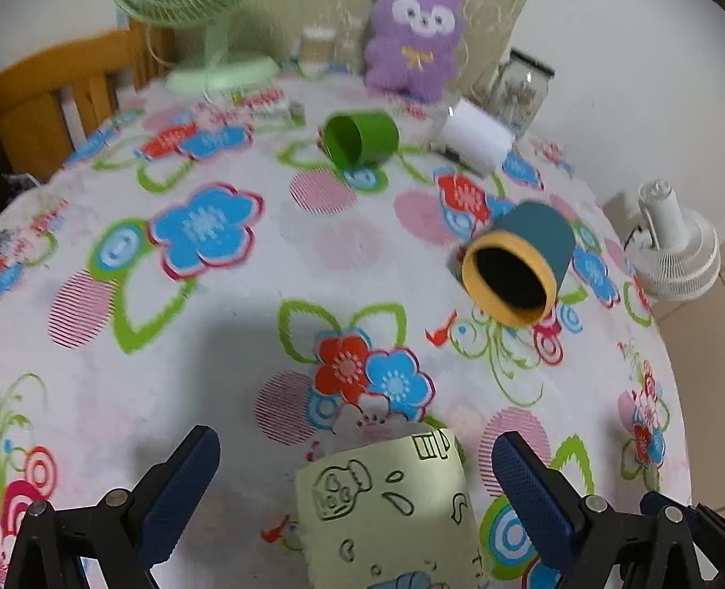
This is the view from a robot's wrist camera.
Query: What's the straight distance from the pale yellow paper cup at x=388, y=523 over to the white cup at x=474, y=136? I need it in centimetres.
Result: about 32.5 cm
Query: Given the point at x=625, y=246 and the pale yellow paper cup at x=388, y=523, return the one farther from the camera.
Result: the point at x=625, y=246
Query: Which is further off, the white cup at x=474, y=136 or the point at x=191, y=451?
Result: the white cup at x=474, y=136
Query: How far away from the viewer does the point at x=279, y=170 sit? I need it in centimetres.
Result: about 26.0 cm
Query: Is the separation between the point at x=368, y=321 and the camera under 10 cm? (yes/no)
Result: no
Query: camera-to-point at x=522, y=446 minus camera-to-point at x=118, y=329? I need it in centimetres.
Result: about -6.4 cm
